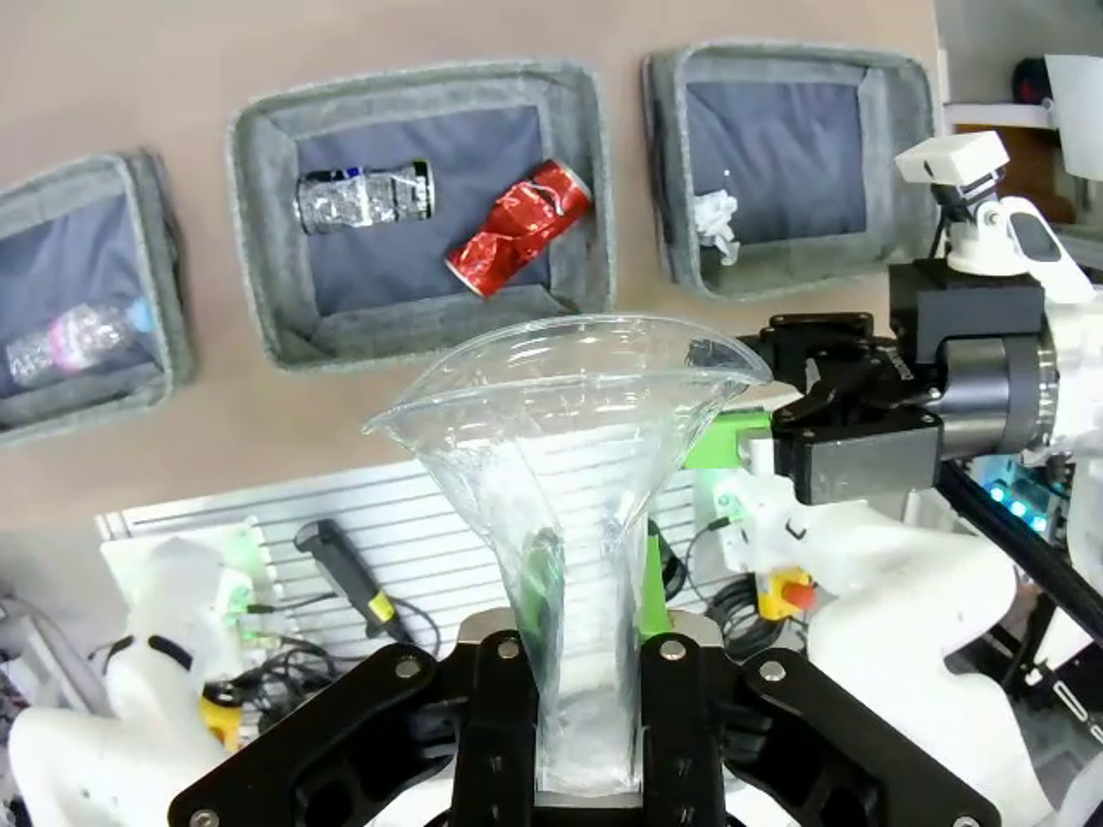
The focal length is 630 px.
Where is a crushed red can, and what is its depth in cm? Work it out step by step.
Pixel: (538, 207)
Edge pixels: (460, 278), (577, 175)
Size in pixels = sqrt((577 - 460)^2 + (278 - 175)^2) = 156 px
True size ≈ 12.5 cm
Depth = focal length * true size / size in pixels = 630 * 12.5 / 156 = 50.5 cm
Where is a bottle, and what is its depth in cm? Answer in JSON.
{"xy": [87, 335], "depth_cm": 42.7}
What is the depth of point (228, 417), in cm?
53.6
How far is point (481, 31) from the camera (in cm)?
45.8
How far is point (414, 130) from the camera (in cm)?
47.6
